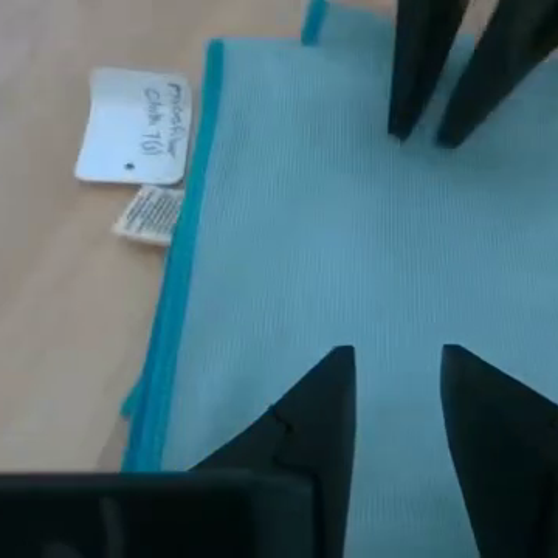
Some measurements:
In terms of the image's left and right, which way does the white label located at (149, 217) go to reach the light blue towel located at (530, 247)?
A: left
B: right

B

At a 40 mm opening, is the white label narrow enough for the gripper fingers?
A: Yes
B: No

A

